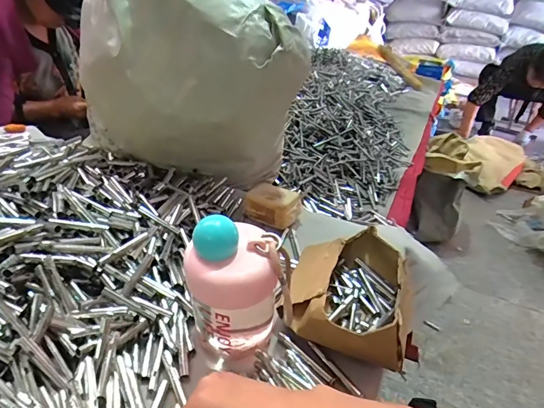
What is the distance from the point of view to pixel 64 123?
1.365 meters

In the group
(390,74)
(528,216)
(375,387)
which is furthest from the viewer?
(390,74)

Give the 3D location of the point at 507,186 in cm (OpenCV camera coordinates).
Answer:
(137.2, -10.4, 229.1)

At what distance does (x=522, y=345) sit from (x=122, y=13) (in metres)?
1.453

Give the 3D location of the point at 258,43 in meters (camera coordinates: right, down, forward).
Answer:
(-0.016, -0.194, 0.477)

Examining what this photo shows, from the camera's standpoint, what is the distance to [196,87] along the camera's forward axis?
1.807 ft

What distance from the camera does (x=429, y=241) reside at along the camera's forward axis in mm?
1692

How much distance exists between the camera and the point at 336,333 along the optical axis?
1.271 ft

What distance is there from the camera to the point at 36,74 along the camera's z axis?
1.272m

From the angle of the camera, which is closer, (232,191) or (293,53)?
(293,53)

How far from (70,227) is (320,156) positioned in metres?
0.716

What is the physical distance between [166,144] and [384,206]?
68.0 centimetres

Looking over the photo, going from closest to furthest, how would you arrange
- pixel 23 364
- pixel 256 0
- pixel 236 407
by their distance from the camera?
pixel 236 407
pixel 23 364
pixel 256 0

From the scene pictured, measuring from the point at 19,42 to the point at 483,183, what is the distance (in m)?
2.183

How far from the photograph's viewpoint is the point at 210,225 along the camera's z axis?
36.9cm

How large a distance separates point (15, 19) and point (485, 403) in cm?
173.1

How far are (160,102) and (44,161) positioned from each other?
0.619ft

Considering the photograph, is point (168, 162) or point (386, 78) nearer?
point (168, 162)

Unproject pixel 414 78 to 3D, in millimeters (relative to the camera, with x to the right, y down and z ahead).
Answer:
(822, -725, 2273)

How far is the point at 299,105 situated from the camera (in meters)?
1.153

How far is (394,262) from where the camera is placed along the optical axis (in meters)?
0.526

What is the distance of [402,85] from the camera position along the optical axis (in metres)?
2.177
